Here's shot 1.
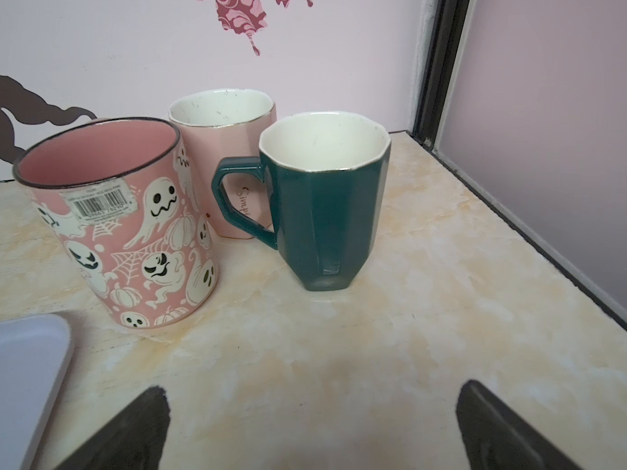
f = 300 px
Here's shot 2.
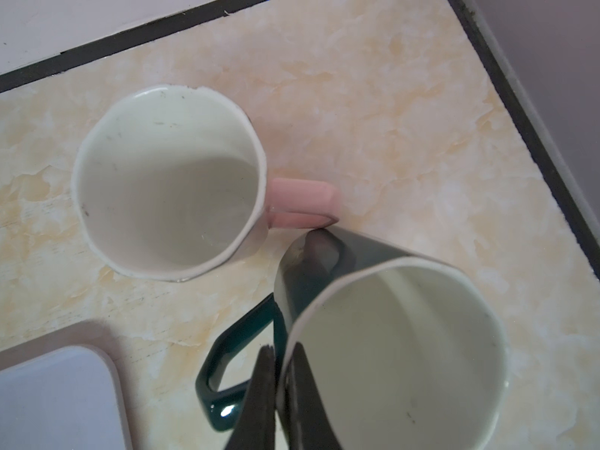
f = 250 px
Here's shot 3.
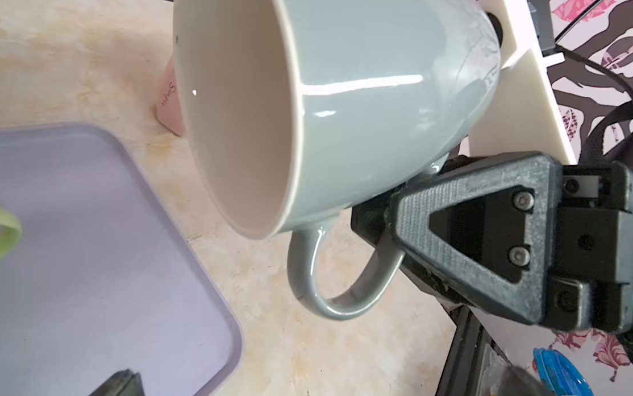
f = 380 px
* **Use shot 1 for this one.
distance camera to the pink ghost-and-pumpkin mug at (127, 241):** 18 centimeters
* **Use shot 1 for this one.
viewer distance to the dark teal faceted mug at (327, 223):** 20 centimeters
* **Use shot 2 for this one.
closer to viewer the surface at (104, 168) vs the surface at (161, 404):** the surface at (104, 168)
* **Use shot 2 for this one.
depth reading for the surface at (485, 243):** 22 centimeters
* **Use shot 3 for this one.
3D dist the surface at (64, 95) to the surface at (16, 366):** 26 centimeters
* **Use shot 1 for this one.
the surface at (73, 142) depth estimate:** 20 centimeters
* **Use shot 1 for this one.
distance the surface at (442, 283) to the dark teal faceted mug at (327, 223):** 12 centimeters
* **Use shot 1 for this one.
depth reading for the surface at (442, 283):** 25 centimeters
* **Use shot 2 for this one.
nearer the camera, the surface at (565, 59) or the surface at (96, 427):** the surface at (96, 427)
